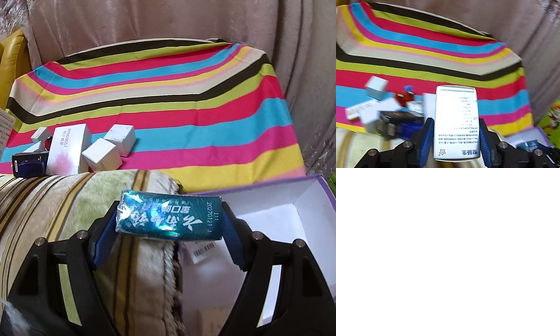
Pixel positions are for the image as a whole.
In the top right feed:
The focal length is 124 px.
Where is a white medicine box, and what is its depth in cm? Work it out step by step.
Position in the image: (456, 122)
Endpoints: (434, 123), (479, 123)
Apparent size = 479 - 434 = 45 px
Actual size ≈ 3.8 cm
Distance from the camera = focal length · actual size / apparent size = 124 · 3.8 / 45 = 10.5 cm
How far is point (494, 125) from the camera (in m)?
0.334
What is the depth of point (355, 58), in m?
0.293
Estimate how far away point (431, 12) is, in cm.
55.4
